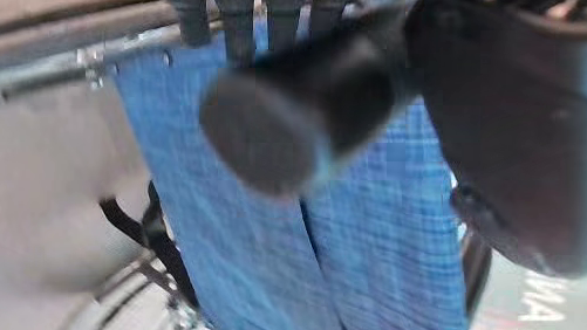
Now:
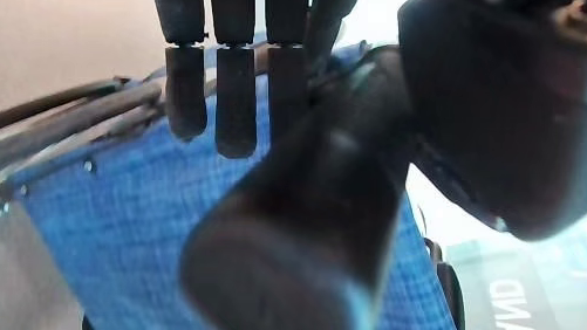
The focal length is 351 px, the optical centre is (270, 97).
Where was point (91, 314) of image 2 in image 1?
[156, 179]
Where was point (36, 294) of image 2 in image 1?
[118, 157]
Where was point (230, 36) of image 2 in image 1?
moved
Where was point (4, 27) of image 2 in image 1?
out of view
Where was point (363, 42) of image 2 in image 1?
out of view
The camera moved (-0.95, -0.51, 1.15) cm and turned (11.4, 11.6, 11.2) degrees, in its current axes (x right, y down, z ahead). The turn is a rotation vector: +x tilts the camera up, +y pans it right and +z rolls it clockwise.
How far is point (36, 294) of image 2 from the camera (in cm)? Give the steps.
Match in image 1: (118, 157)
Lens distortion: small
With the camera's turn undone = (118, 157) rotated by (-11.4, -11.6, -11.2) degrees = (35, 287)
Disparity in y = 287 − 294 = -7 px, too small to triangulate
Depth by eye ≈ 60.3 cm
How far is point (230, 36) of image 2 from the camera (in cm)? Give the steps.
Match in image 1: it moved, so can't triangulate
Depth by eye ≈ 11.9 cm
